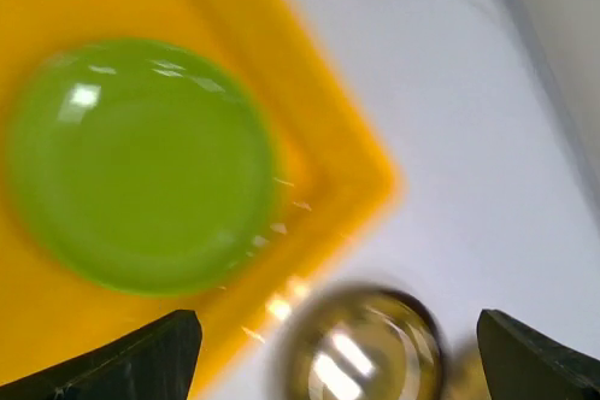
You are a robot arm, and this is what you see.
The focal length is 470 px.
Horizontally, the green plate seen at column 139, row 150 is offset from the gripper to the left.
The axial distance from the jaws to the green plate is fifteen centimetres.
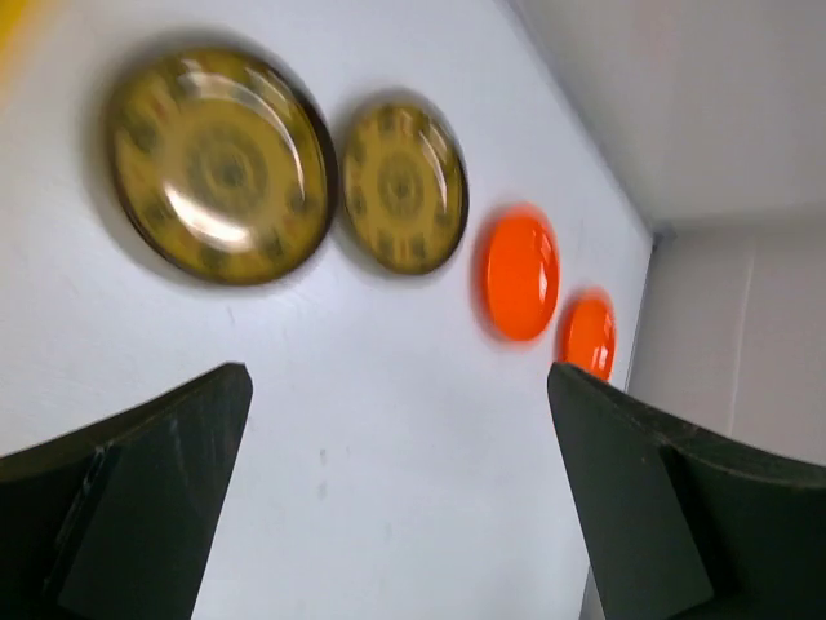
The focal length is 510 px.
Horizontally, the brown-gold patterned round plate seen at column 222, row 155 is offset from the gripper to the left.
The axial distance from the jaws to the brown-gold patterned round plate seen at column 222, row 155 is nineteen centimetres.
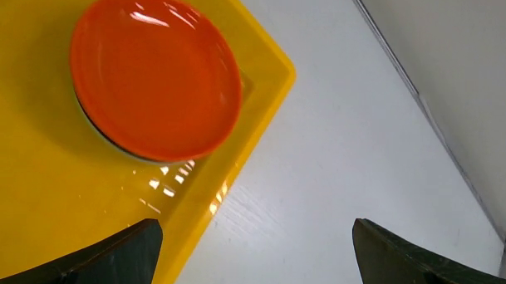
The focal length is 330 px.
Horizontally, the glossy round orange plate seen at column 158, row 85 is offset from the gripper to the left.
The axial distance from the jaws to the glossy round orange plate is eighteen centimetres.
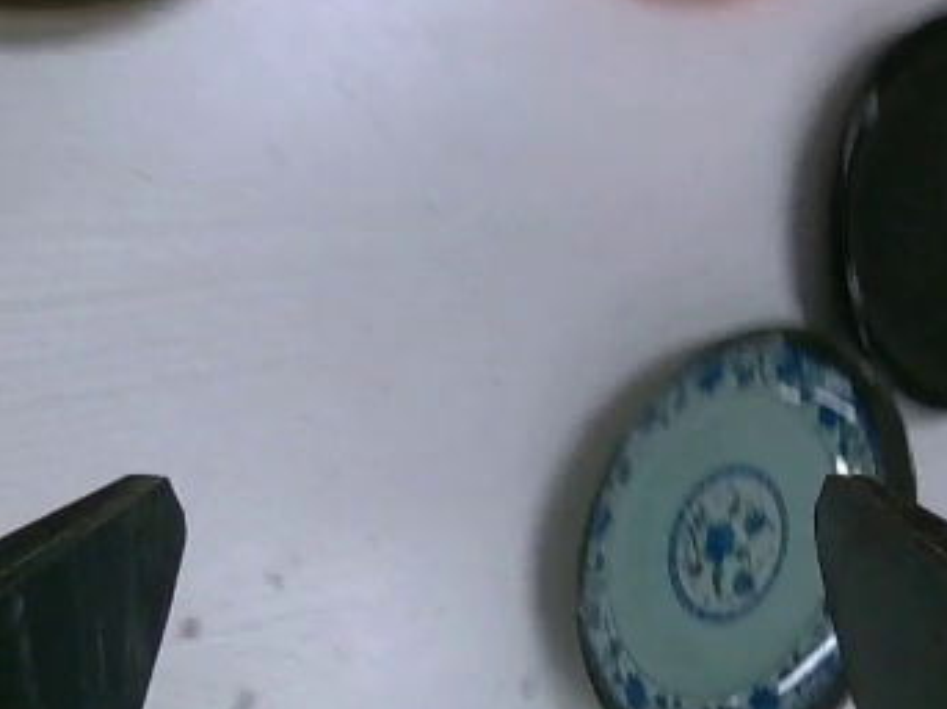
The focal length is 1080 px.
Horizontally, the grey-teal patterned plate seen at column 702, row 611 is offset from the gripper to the right.
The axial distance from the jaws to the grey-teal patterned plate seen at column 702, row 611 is nine centimetres.
